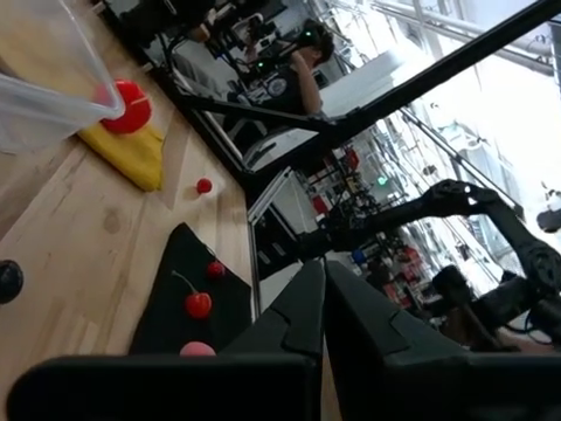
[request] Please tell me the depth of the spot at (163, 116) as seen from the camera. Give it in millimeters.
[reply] 634mm
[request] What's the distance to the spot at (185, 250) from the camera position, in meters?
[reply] 0.439m
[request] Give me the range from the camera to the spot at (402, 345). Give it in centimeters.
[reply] 6.0cm
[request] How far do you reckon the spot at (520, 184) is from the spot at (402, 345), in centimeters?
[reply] 432.9cm
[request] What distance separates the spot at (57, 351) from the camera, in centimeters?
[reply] 24.9cm
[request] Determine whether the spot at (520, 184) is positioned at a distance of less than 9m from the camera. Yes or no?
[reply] Yes
